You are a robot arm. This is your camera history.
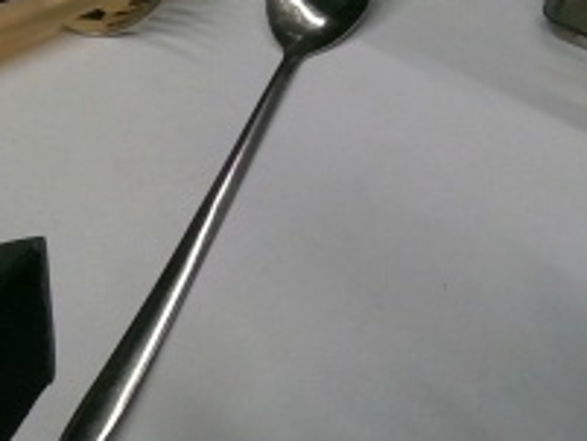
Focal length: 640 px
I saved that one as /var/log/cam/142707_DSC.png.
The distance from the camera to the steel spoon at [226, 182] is 173 mm.
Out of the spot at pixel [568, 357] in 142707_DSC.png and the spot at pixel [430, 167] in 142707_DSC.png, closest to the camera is the spot at pixel [568, 357] in 142707_DSC.png.
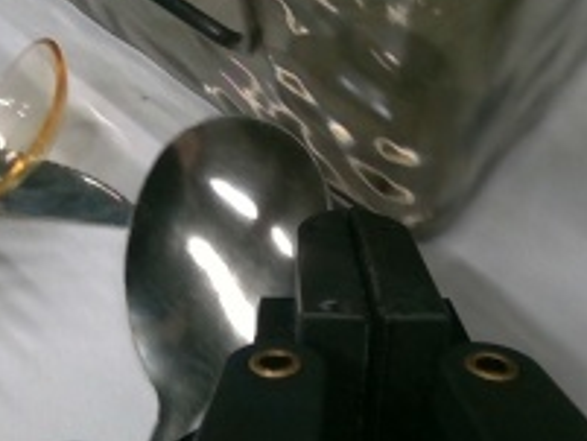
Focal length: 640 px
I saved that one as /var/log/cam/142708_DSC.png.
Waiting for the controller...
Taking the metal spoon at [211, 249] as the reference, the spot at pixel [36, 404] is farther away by 22 mm.
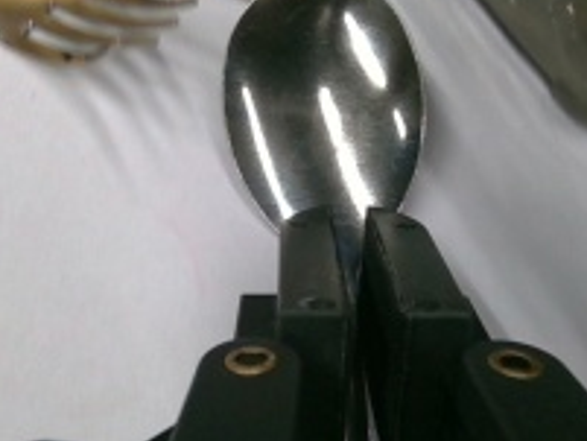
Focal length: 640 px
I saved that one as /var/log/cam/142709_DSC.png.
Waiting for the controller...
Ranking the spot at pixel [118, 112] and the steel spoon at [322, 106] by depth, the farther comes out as the spot at pixel [118, 112].
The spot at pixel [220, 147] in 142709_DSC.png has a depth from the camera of 123 mm.
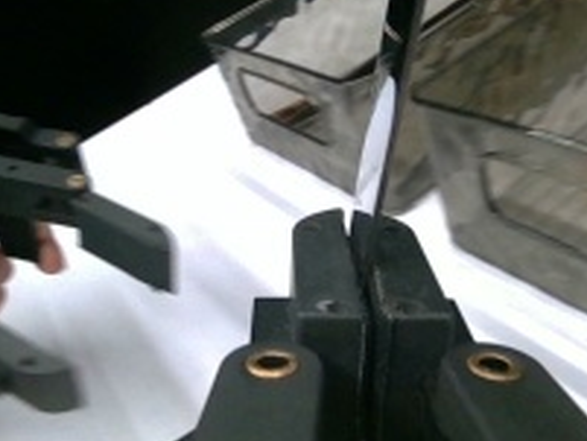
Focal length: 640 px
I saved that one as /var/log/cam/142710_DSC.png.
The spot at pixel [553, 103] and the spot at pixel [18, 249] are 249 mm apart.
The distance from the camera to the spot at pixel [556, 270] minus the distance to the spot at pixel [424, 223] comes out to -73 mm.
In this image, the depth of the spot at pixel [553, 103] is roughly 298 mm.
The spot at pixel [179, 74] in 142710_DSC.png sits 1183 mm from the camera.
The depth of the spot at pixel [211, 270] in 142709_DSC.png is 114 mm.
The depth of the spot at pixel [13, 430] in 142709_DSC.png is 104 mm.
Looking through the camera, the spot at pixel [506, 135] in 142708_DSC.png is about 112 mm away.
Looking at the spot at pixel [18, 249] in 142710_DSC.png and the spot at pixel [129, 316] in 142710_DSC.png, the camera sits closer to the spot at pixel [18, 249] in 142710_DSC.png.
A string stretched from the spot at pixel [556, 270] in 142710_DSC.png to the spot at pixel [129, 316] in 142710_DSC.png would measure 204 mm.
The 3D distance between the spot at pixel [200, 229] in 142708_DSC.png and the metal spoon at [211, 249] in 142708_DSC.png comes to 3 mm.
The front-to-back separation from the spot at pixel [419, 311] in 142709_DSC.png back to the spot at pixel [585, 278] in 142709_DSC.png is 43 mm.
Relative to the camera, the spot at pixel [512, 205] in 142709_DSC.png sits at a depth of 118 mm.
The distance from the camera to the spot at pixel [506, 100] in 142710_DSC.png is 279 mm.
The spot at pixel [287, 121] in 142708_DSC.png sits 97 mm from the camera.
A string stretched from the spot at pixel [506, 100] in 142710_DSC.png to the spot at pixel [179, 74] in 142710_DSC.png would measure 980 mm.
